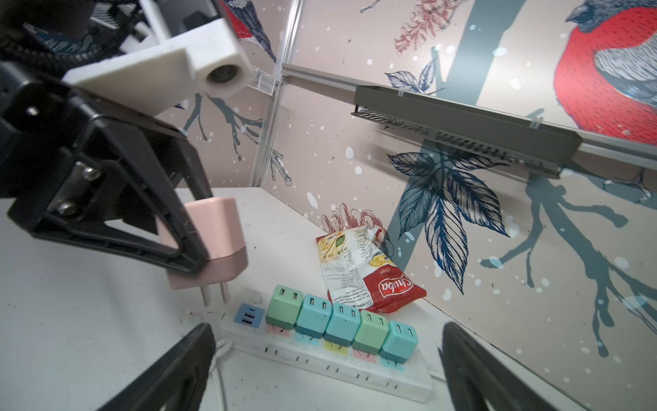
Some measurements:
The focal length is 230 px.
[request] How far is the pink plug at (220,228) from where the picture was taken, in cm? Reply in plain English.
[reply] It's roughly 13.0 cm from the lens.
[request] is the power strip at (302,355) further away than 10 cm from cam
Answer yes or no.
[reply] Yes.
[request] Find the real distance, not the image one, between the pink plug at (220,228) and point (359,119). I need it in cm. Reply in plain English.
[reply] Close to 64.5 cm.
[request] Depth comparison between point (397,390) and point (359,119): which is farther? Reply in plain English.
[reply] Point (359,119) lies farther out.
